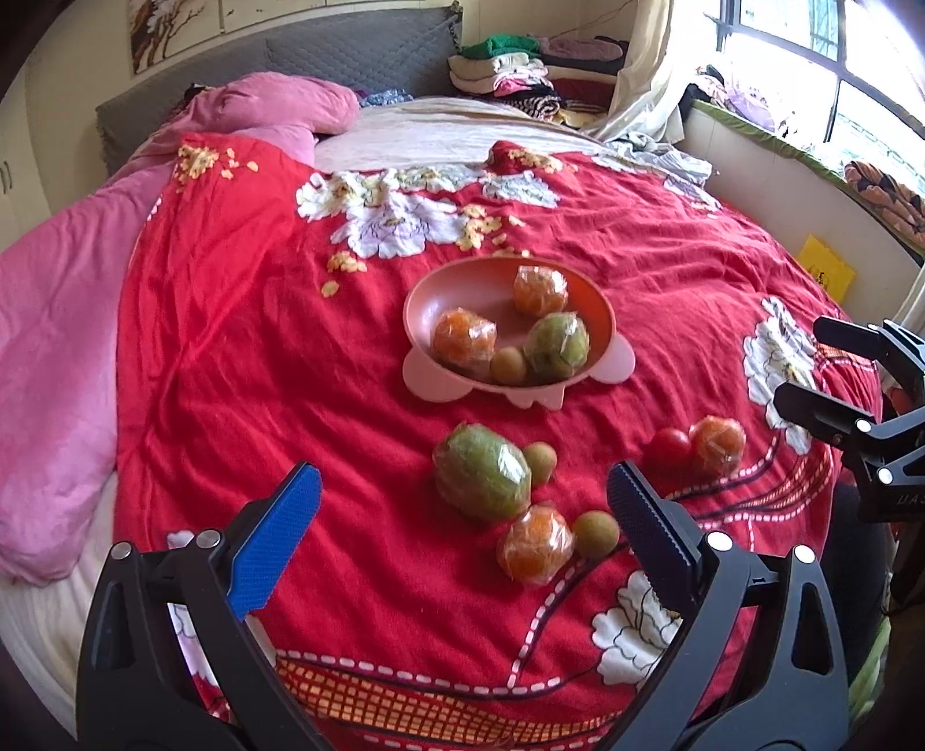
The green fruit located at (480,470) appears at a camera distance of 0.166 meters.
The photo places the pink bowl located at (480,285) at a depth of 0.285 meters.
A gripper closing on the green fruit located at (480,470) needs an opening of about 0.055 meters.
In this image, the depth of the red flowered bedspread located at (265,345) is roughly 0.249 meters.
